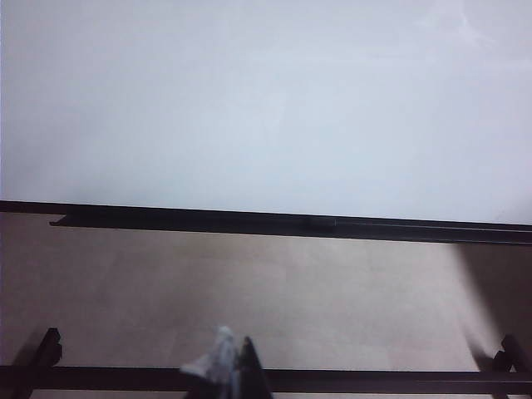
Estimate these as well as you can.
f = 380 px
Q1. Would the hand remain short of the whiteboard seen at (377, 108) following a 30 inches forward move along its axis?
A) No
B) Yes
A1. A

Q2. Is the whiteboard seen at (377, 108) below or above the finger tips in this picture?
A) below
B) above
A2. B

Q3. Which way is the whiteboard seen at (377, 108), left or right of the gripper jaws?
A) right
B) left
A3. A

